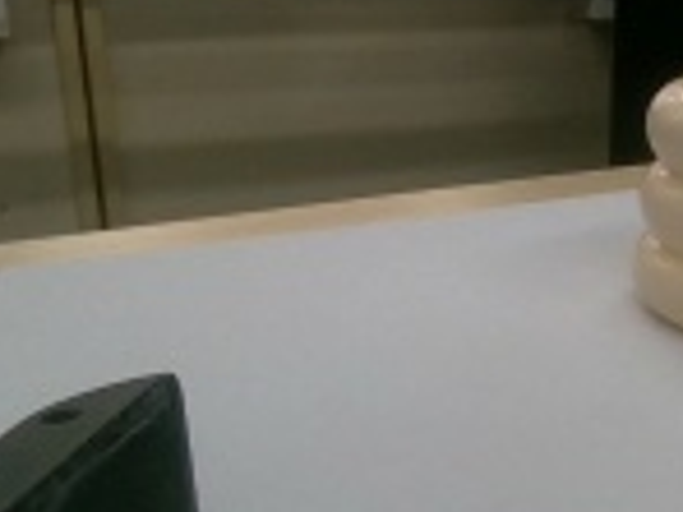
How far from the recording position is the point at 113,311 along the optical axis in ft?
1.41

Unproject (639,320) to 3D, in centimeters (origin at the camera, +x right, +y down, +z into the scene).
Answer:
(12.7, 2.7, 41.7)

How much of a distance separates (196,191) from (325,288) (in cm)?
124.9

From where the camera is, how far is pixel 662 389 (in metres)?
0.36

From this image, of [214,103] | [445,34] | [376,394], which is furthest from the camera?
[445,34]

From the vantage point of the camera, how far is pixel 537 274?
18.39 inches

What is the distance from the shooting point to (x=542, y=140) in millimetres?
1954

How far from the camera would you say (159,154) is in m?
1.64

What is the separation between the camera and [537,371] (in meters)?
0.38

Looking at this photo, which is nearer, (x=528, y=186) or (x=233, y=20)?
(x=528, y=186)

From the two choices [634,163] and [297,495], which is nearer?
[297,495]

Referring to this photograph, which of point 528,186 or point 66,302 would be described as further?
point 528,186

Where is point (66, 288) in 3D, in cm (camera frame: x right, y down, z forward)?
(-10.9, 1.5, 44.9)

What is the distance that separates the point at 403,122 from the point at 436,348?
1.44 m

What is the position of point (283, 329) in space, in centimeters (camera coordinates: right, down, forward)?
(-2.1, 3.0, 41.0)

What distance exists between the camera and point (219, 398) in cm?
35.9

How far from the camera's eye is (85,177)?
5.169ft

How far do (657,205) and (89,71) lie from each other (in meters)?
1.26

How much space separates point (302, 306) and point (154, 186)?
124.6cm

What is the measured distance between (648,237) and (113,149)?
4.160ft

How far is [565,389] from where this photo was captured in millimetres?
358

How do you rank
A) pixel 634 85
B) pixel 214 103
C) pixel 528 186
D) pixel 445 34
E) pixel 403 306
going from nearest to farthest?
pixel 403 306
pixel 528 186
pixel 634 85
pixel 214 103
pixel 445 34

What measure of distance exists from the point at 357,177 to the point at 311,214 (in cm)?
118.6
